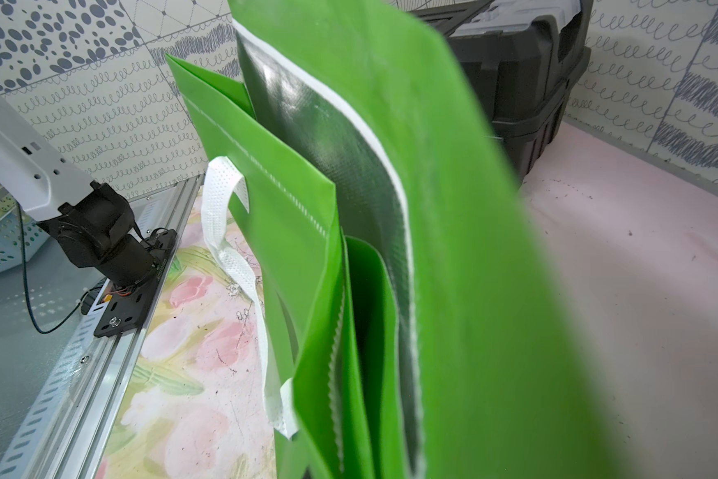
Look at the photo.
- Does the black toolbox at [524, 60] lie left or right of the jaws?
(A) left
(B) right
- B
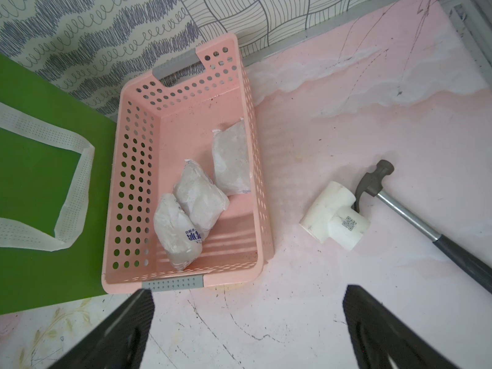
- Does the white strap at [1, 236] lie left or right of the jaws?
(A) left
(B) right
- A
